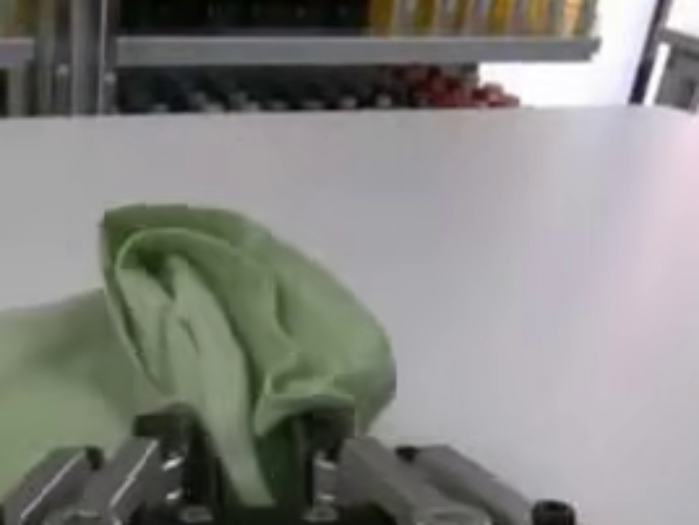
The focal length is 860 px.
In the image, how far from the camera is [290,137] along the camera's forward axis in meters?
0.648

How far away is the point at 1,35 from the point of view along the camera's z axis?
1045 mm

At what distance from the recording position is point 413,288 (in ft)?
1.558

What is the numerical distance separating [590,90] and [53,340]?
6.457 ft

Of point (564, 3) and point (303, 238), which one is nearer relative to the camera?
point (303, 238)

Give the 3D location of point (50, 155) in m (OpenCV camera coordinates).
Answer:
(-0.197, -0.070, 0.544)

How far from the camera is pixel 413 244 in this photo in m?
0.526

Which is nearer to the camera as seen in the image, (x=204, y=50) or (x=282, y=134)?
(x=282, y=134)

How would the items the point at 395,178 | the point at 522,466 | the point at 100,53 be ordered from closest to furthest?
1. the point at 522,466
2. the point at 395,178
3. the point at 100,53

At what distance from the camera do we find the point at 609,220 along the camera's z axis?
2.014ft

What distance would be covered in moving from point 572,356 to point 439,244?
0.118m

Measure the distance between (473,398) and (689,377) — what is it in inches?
4.74

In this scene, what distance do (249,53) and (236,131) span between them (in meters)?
0.630

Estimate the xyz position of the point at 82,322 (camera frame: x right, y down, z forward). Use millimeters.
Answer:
(-115, 26, 360)

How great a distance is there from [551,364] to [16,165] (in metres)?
0.335

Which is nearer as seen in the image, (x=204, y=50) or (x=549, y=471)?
(x=549, y=471)

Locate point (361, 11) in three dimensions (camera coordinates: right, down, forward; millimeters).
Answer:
(15, -386, 1337)

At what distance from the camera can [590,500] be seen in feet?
1.150

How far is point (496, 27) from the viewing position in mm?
1463

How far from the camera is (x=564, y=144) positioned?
75.5 cm

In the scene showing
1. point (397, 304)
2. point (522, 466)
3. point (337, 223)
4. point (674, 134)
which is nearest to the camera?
point (522, 466)

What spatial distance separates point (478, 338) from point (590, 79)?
182.0 centimetres

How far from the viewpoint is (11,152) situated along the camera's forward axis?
0.537 meters
